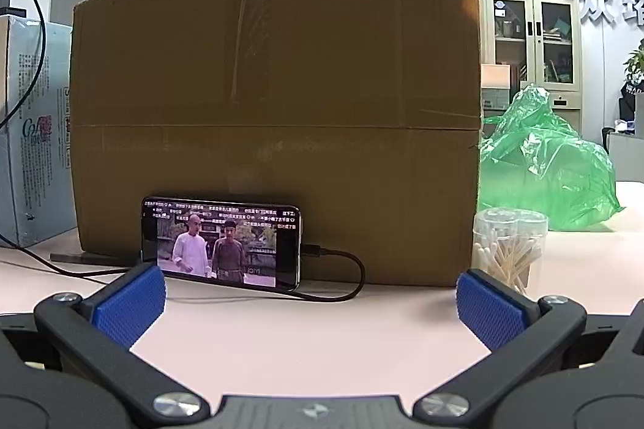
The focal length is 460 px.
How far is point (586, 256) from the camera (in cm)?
44.1
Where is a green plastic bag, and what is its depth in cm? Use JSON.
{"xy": [537, 164], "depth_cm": 58.8}
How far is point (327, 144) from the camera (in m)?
0.393
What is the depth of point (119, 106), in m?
0.430
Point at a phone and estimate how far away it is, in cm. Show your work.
Position in the image: (237, 245)
Endpoints: (217, 284), (223, 201)
Apparent span = sqrt((223 - 217)**2 + (284 - 201)**2) = 83 px
Real span ~ 7.6 cm
Depth = focal length * real span / apparent span = 460 * 7.6 / 83 = 42.1 cm
